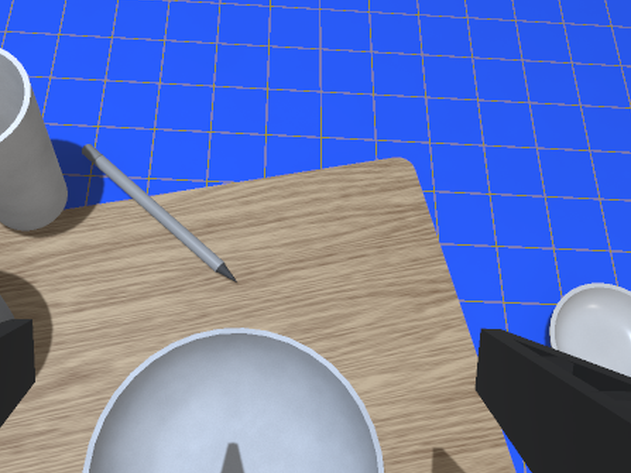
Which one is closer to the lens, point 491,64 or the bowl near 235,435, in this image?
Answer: the bowl near 235,435
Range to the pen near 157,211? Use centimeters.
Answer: 39.7 centimeters
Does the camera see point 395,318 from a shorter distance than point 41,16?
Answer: yes
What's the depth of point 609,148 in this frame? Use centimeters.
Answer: 47.4 centimeters
